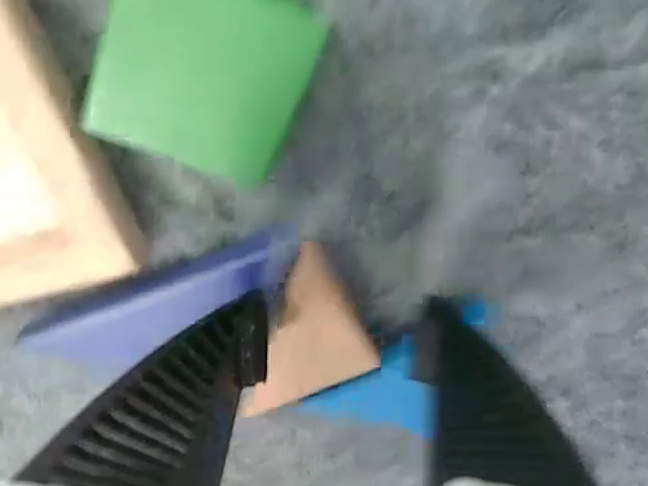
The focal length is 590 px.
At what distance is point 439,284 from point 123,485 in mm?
77

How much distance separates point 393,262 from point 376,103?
0.035 meters

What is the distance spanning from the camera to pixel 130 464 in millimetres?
82

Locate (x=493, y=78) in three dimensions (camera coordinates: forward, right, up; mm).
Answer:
(110, 31, 31)

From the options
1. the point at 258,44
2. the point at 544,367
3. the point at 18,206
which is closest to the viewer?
the point at 258,44

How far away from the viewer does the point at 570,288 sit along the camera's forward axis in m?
0.132

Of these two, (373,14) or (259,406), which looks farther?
(259,406)

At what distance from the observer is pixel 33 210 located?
4.81 inches

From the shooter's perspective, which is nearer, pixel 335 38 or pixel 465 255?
pixel 335 38

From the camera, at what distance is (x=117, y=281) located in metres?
0.133

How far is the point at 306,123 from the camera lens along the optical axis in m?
0.114

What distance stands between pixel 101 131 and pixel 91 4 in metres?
0.023

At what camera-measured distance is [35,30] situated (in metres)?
0.103

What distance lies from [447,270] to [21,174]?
9.2cm

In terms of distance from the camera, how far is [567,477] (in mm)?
84

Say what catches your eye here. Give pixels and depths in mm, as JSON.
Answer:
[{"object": "tray", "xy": [40, 130], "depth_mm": 105}]

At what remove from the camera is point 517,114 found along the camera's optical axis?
0.371ft

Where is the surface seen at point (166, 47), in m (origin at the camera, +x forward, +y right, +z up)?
(0.100, -0.027, 0.034)
